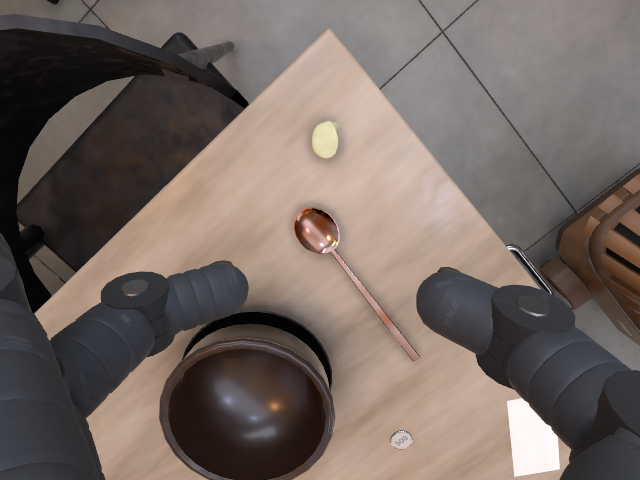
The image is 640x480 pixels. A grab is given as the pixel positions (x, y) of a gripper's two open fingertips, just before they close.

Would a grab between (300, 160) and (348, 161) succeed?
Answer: No

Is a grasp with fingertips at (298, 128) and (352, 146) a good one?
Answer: Yes

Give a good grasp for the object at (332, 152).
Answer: [[300, 139], [349, 140]]

